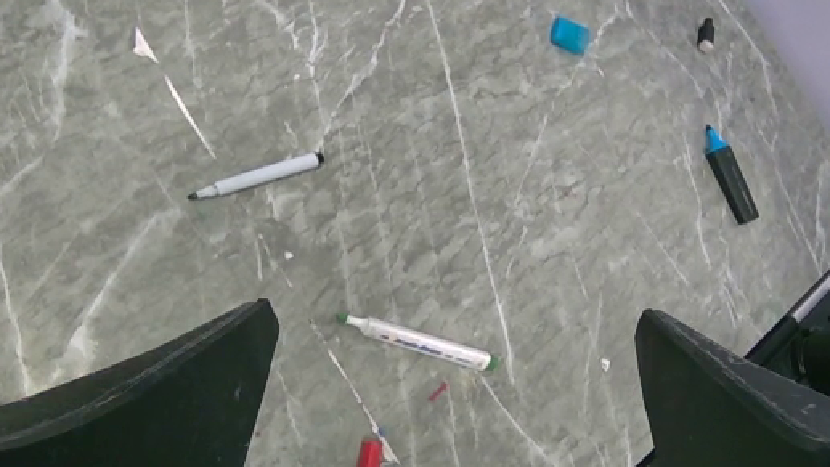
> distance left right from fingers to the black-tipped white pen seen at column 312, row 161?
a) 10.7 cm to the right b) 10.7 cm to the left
b
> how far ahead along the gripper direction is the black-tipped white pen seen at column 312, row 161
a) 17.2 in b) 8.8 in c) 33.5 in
b
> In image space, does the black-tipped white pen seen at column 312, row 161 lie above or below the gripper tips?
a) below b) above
b
